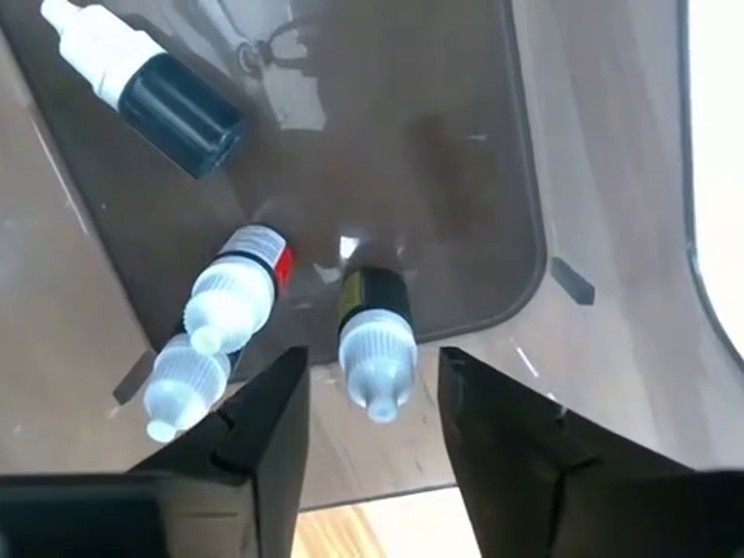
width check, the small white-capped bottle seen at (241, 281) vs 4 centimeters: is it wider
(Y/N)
N
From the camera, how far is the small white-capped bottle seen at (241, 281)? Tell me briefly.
Somewhere near 11 centimeters.
